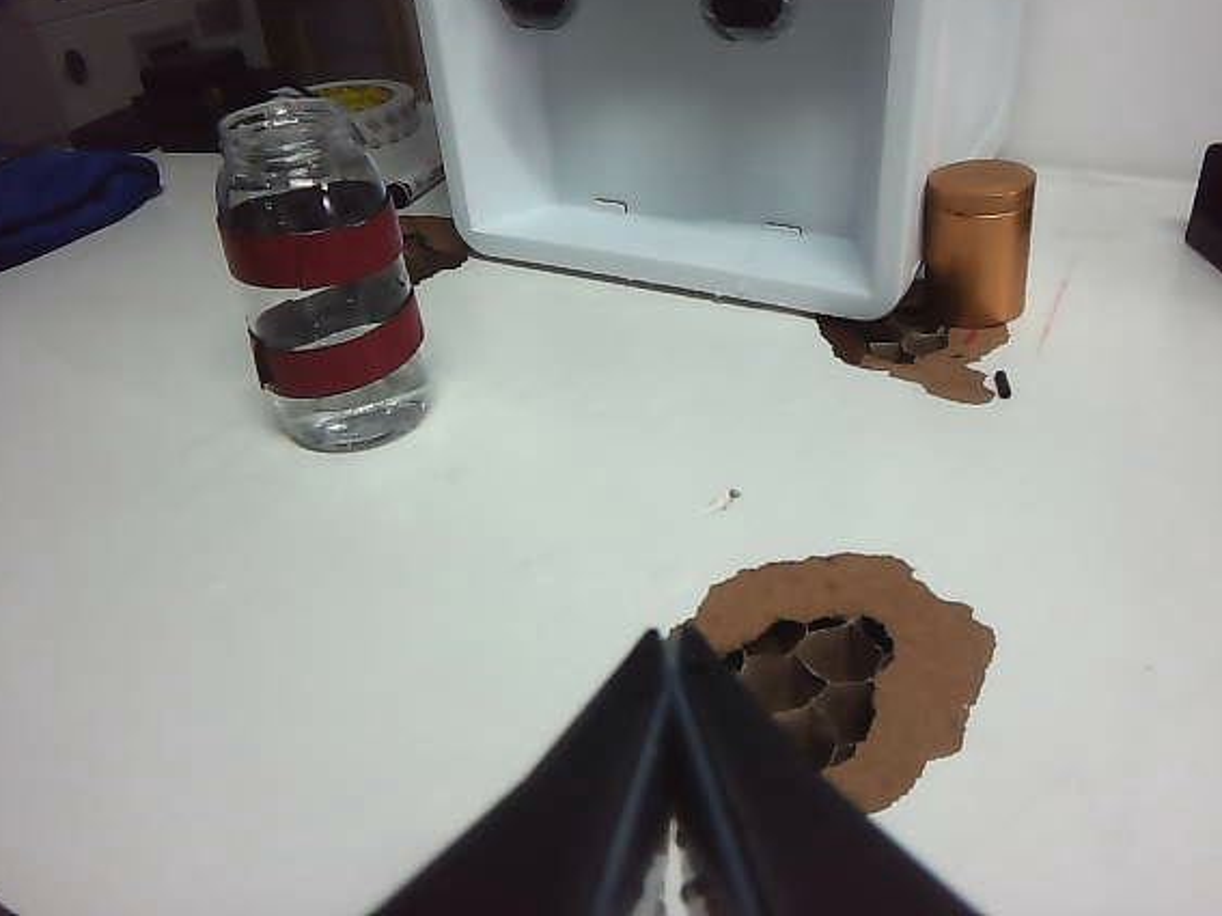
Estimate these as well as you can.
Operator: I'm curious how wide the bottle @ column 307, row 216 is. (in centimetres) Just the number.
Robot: 5.8
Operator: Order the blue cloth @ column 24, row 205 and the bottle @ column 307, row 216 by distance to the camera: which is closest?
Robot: bottle
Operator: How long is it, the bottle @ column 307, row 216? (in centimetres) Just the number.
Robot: 13.6
